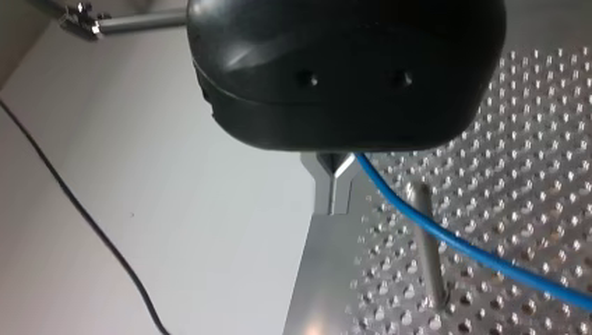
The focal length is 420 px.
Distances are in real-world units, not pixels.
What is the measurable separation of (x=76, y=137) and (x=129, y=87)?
282mm

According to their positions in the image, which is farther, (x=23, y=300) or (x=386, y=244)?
(x=23, y=300)

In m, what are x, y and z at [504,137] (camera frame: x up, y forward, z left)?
(0.038, 0.369, -0.177)

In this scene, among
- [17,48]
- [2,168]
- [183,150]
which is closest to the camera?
[183,150]

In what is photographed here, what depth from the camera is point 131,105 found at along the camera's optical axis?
1.642 m

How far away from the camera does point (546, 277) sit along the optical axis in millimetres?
299

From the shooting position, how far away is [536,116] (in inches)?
14.64

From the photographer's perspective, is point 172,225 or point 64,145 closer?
point 172,225

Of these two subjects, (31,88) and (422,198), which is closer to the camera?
(422,198)

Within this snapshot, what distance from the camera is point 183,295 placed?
112.3 centimetres

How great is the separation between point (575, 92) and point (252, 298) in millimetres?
844

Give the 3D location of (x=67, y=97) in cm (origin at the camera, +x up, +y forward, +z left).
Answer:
(35.8, 181.8, 99.5)

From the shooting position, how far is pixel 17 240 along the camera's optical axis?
1489 millimetres

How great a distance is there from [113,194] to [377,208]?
4.134ft

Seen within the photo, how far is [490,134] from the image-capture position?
374mm

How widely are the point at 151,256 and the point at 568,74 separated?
3.694 feet

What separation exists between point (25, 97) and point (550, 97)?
216.7cm

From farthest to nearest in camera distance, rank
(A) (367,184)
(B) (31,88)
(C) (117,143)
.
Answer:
(B) (31,88) > (C) (117,143) > (A) (367,184)

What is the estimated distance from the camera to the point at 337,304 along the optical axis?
334mm

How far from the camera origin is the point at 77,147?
5.300ft

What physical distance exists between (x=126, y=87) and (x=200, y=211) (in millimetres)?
781

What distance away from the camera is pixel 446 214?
1.139 ft

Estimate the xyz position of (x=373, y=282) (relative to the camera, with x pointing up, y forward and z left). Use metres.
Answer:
(-0.080, 0.335, -0.057)
